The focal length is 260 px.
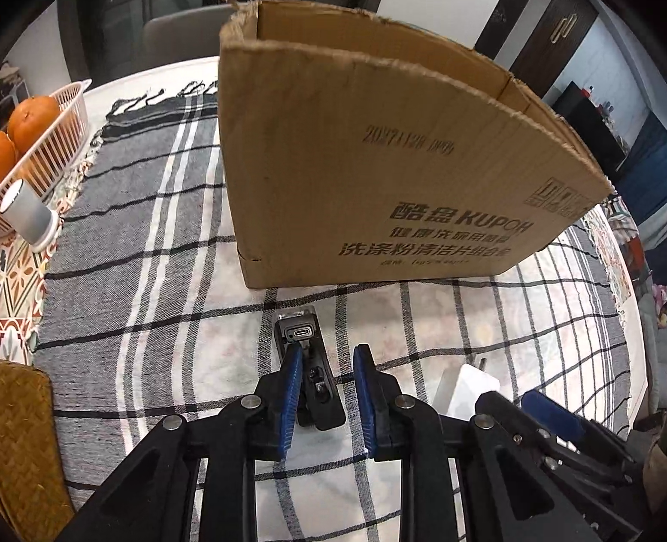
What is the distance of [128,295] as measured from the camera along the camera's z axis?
15.0 centimetres

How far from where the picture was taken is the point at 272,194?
0.089 m

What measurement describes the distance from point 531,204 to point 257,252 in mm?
147

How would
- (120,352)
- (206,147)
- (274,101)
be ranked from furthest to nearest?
1. (206,147)
2. (120,352)
3. (274,101)

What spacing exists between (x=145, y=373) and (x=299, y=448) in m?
0.113

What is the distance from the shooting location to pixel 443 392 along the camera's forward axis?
0.529ft

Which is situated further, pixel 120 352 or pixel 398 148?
pixel 120 352

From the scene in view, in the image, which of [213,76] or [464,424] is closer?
[464,424]

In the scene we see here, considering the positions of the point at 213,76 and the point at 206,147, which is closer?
the point at 206,147

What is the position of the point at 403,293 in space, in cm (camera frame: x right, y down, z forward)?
(5.3, 1.7, 19.7)

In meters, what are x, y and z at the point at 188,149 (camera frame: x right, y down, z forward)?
(-0.144, -0.125, 0.217)

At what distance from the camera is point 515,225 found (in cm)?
12.9

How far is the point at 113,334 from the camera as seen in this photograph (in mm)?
136

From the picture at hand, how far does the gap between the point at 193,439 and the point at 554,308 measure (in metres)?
0.357

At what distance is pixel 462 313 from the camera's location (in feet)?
0.659

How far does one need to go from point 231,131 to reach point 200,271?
13.2cm

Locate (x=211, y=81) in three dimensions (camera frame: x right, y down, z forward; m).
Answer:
(-0.176, -0.283, 0.285)

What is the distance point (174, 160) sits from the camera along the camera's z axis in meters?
0.208

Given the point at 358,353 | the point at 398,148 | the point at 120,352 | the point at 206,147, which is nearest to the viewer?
the point at 398,148

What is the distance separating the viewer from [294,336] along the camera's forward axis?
14.5cm

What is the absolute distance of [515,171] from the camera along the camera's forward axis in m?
0.086

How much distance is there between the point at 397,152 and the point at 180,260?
0.540 feet

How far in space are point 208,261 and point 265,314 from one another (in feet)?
0.189
